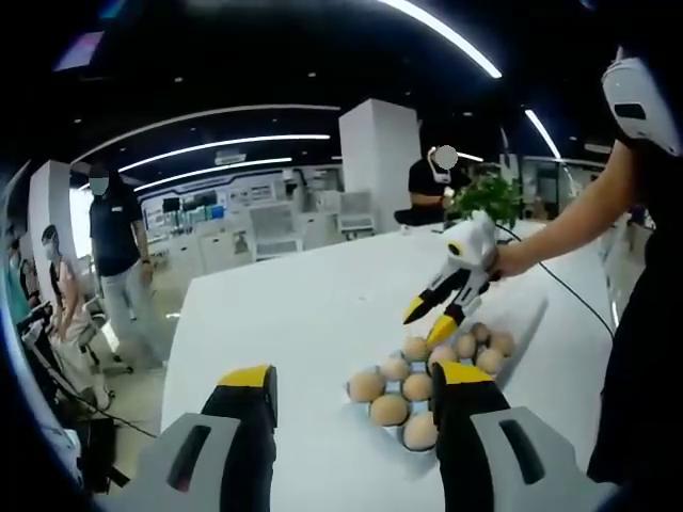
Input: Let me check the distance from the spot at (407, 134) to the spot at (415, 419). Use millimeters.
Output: Approximately 4082 mm.
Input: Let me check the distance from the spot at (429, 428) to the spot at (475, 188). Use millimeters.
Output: Approximately 971 mm.
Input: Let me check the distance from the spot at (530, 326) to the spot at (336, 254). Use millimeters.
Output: Approximately 788 mm.
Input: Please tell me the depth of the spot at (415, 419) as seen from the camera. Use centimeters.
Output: Approximately 19.0 cm.
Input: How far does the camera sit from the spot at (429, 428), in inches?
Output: Approximately 6.8 in.
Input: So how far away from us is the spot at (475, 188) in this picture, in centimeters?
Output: Approximately 86.1 cm.
